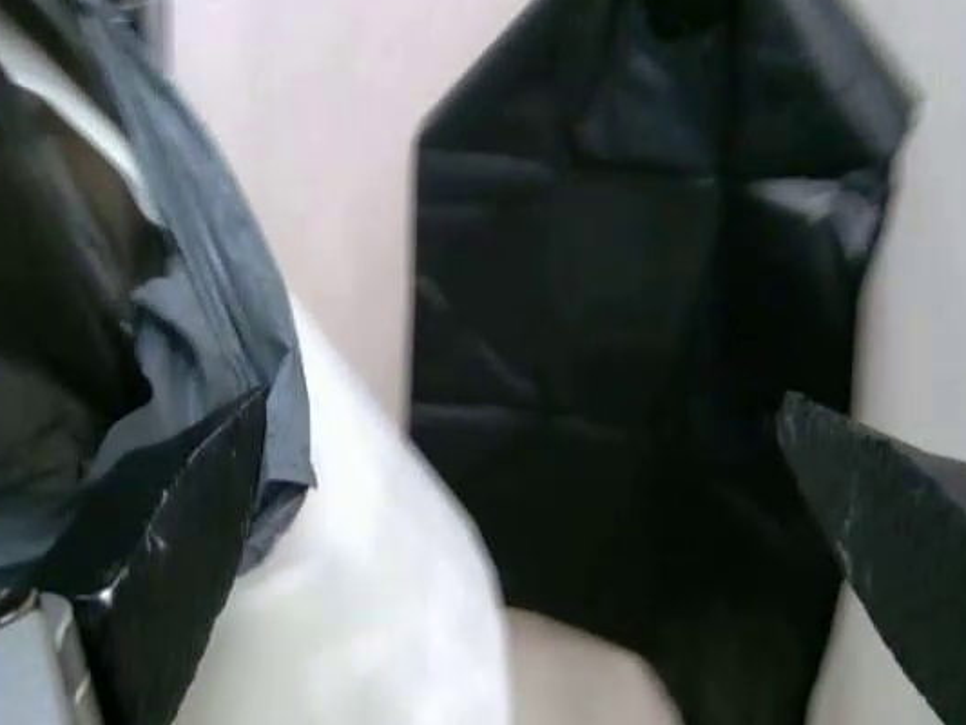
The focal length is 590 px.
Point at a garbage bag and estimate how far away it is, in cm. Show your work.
Location: (655, 174)
Edge pixels: (415, 318), (849, 383)
Span in the image = √((849 - 415)² + (383 - 318)²) = 439 px
Actual span ≈ 24.1 cm
Distance from the camera = focal length · actual span / span in the image = 590 · 24.1 / 439 = 32.4 cm
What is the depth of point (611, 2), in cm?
34.1
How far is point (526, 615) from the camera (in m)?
0.443
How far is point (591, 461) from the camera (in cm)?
38.3
